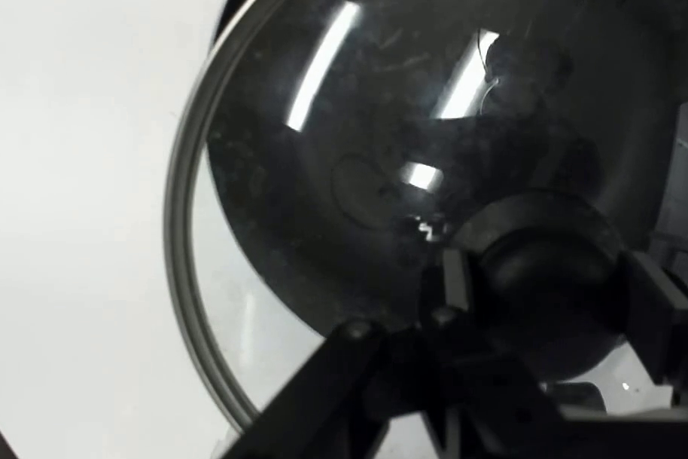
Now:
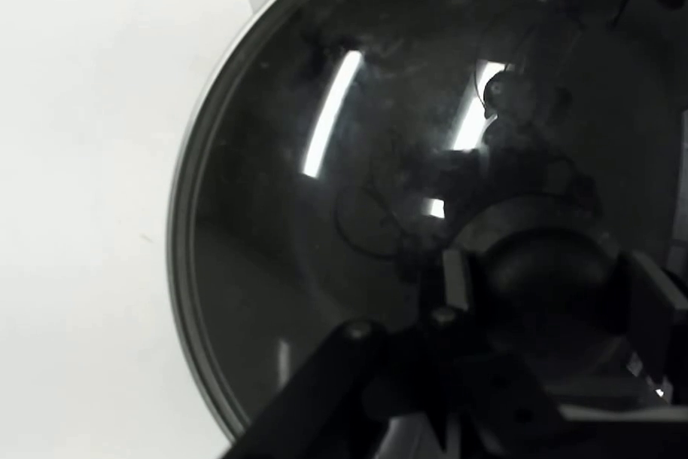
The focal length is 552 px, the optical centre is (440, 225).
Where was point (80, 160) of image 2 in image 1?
[123, 37]
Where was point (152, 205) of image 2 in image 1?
[181, 85]
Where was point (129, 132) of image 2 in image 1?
[167, 17]
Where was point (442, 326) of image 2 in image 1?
on the gripper
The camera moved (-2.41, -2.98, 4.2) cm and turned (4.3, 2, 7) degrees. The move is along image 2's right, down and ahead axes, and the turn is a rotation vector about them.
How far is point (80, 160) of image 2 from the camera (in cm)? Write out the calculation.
Same point in image 1: (123, 37)
Lens distortion: small
Without the rotation = (123, 37) rotated by (-4.3, -2, -7) degrees = (85, 119)
Parallax in y = 119 - 160 = -41 px
Pixels from centre = 119 - 225 = -106 px
Depth = (focal length * move down - pixels from centre * move ahead) / parallax = (552 * (-2.98) - (-106) * 4.2) / (-41) = (-1644.96 - (-445.2)) / (-41) = -1199.76 / (-41) = 29.3 cm
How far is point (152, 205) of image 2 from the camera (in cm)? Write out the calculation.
Same point in image 1: (181, 85)
Lens distortion: small
Without the rotation = (181, 85) rotated by (-4.3, -2, -7) degrees = (148, 160)
Parallax in y = 160 - 205 = -45 px
Pixels from centre = 160 - 225 = -65 px
Depth = (focal length * move down - pixels from centre * move ahead) / parallax = (552 * (-2.98) - (-65) * 4.2) / (-45) = (-1644.96 - (-273)) / (-45) = -1371.96 / (-45) = 30.5 cm
